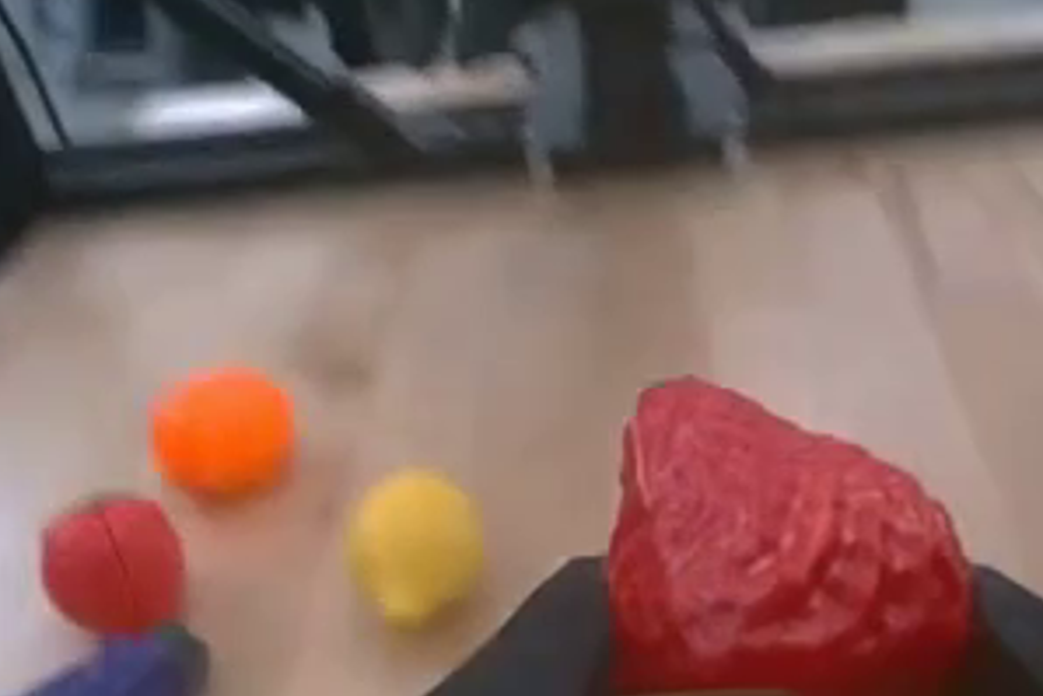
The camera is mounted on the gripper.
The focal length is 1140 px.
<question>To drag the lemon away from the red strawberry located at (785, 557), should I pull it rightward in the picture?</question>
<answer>no</answer>
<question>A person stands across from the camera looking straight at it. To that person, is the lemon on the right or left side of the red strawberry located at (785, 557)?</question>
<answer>right</answer>
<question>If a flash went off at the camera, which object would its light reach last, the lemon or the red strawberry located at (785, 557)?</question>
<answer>the lemon</answer>
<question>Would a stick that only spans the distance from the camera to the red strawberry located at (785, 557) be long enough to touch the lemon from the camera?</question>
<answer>no</answer>
